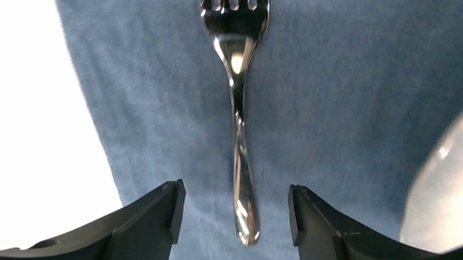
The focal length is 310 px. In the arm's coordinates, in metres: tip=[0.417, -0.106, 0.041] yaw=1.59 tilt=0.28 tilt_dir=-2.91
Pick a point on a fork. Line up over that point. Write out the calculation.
Fork: pixel (236, 26)
Spot straight below the gripper: (237, 168)
Offset right in the picture ≈ 0.001 m
Offset up in the picture ≈ 0.072 m
Picture right, in the arm's axes = (cos(yaw), sin(yaw)) = (cos(1.59), sin(1.59)) = (-0.019, 1.000)
Picture up, in the arm's axes = (-sin(yaw), cos(yaw)) = (-1.000, -0.019)
Move = offset right · picture right + offset up · picture up = 0.001 · (-0.019, 1.000) + 0.072 · (-1.000, -0.019) = (-0.072, 0.000) m
New position = tip + move = (0.417, -0.106) + (-0.072, 0.000) = (0.345, -0.106) m
Distance to move = √((-0.072)² + 0.000²) = 0.072 m
Lined up before moving (within 0.02 m)? 0.072 ≥ 0.02, so no
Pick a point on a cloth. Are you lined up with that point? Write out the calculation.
Cloth: pixel (372, 56)
Spot straight below the gripper: (237, 168)
Offset right in the picture ≈ 0.055 m
Offset up in the picture ≈ 0.062 m
Picture right, in the arm's axes = (cos(yaw), sin(yaw)) = (cos(1.59), sin(1.59)) = (-0.019, 1.000)
Picture up, in the arm's axes = (-sin(yaw), cos(yaw)) = (-1.000, -0.019)
Move = offset right · picture right + offset up · picture up = 0.055 · (-0.019, 1.000) + 0.062 · (-1.000, -0.019) = (-0.063, 0.054) m
New position = tip + move = (0.417, -0.106) + (-0.063, 0.054) = (0.354, -0.052) m
Distance to move = √((-0.063)² + 0.054²) = 0.083 m
Lined up (within 0.02 m)? 0.083 ≥ 0.02, so no
